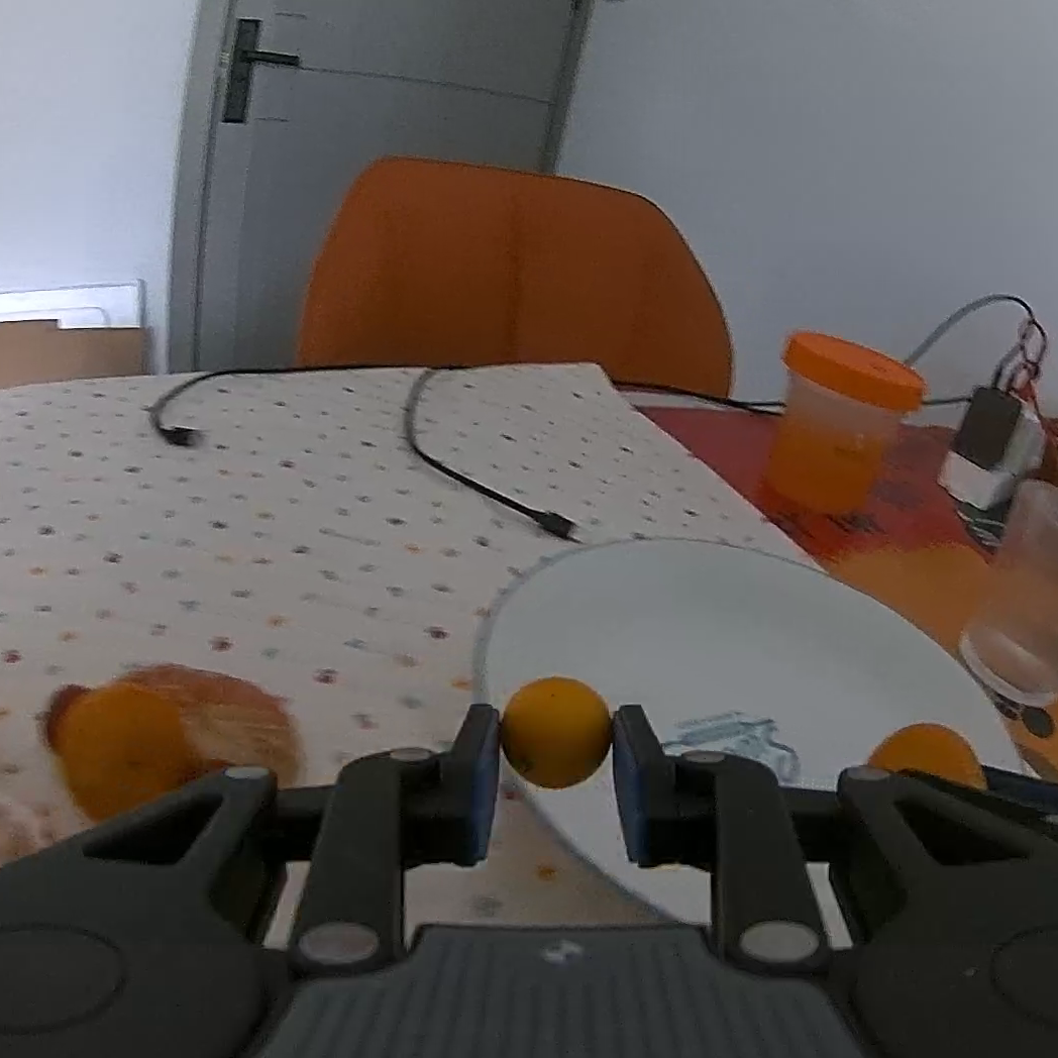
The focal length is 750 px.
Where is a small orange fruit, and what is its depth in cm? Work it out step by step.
Pixel: (554, 730)
Edge pixels: (556, 676), (556, 789)
Apparent size = 789 - 676 = 113 px
Actual size ≈ 2.2 cm
Distance from the camera = focal length · actual size / apparent size = 750 · 2.2 / 113 = 14.6 cm
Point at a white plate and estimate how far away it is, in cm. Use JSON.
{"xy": [729, 637], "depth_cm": 32.5}
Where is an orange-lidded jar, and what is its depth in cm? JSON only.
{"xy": [841, 435], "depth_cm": 48.2}
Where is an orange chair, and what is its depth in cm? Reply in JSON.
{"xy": [508, 274], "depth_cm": 78.7}
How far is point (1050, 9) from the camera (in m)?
0.608
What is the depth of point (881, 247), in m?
0.949
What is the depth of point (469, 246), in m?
0.747
